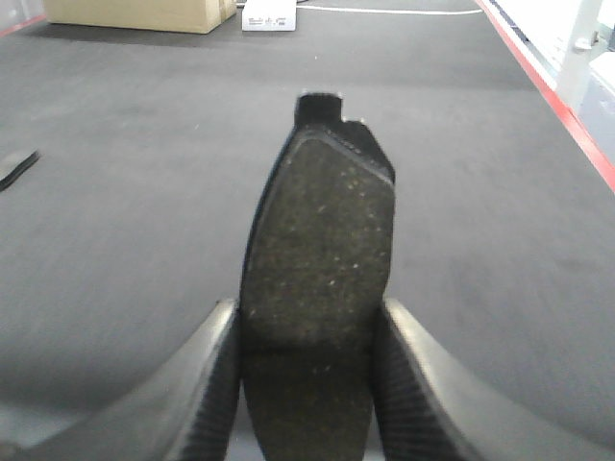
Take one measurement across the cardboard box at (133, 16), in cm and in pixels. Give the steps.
Real span ≈ 47.7 cm
Edges: (47, 16), (230, 16)
Span in pixels = 230 − 47 = 183 px
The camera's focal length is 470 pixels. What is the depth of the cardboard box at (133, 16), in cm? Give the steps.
Distance from the camera = focal length × real span ÷ span in pixels = 470 × 47.7 ÷ 183 = 122.5 cm
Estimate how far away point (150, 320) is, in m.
0.450
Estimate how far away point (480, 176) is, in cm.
65.3
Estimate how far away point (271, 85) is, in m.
0.935
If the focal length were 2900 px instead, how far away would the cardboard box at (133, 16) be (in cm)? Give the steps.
Distance from the camera = focal length × real span ÷ span in pixels = 2900 × 47.7 ÷ 183 = 755.9 cm
